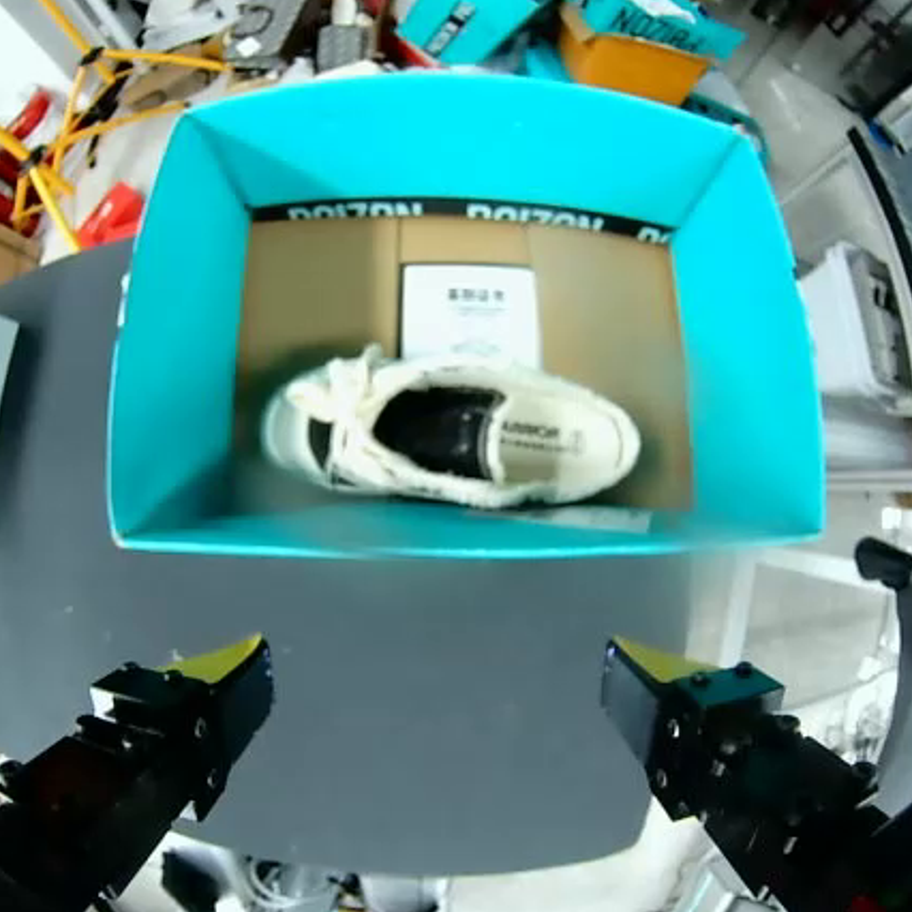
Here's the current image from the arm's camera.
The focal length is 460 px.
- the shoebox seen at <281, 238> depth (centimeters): 33.7
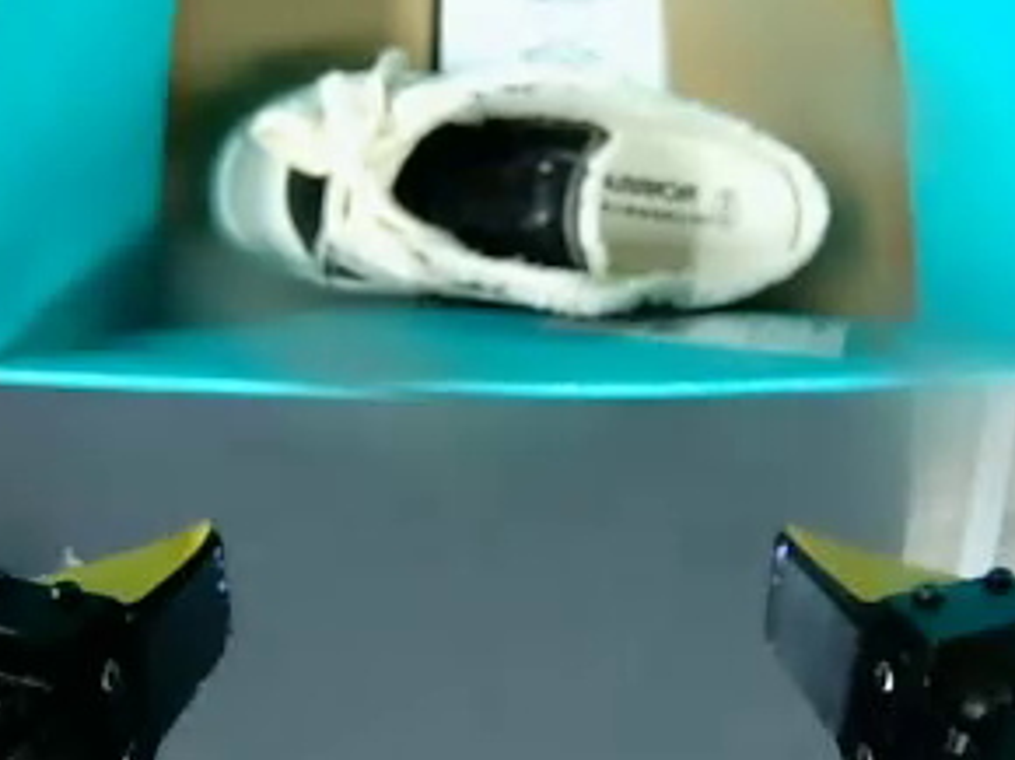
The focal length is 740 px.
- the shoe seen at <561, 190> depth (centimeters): 26.3
